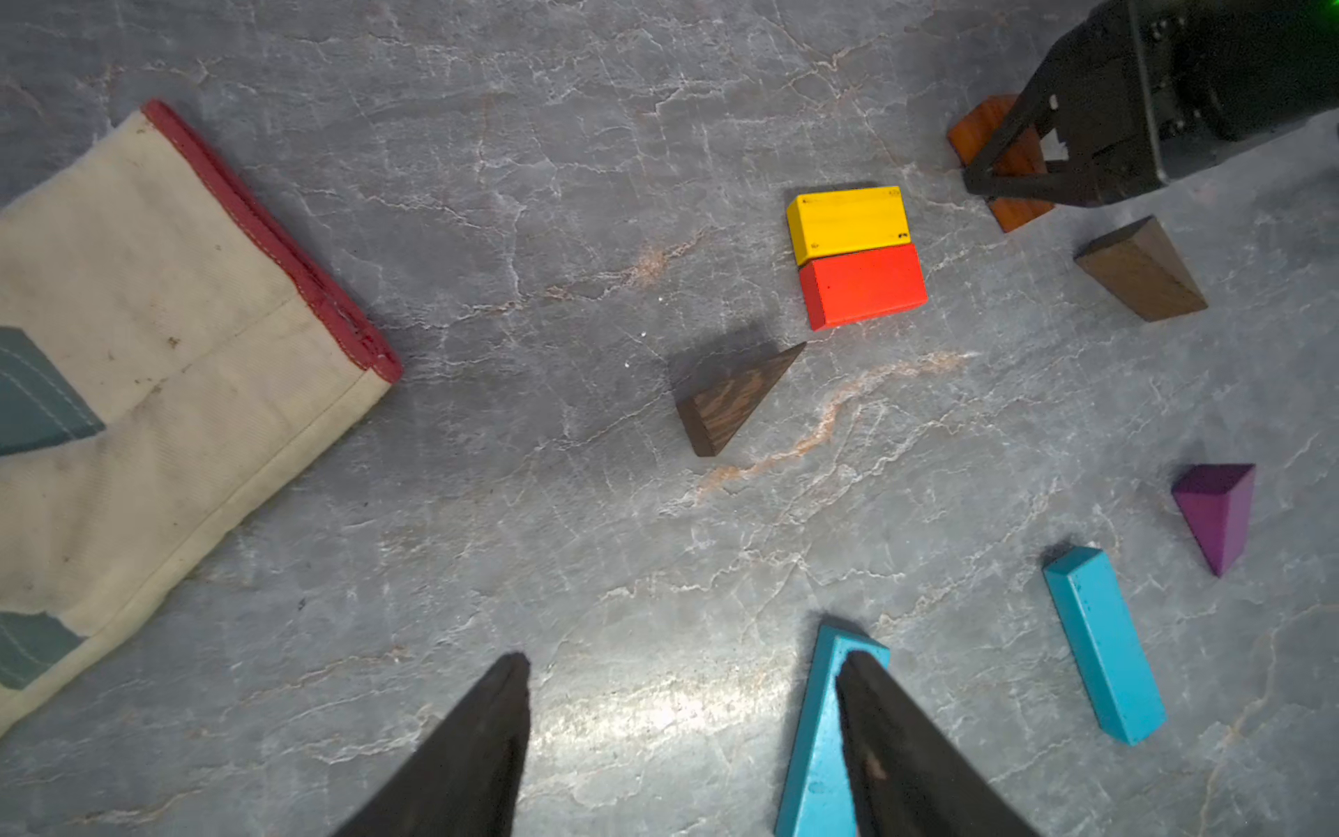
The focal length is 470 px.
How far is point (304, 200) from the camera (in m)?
0.195
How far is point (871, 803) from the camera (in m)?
0.081
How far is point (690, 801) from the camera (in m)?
0.206
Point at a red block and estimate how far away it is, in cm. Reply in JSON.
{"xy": [872, 283], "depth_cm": 23.3}
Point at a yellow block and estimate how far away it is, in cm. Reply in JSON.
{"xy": [839, 222], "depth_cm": 23.2}
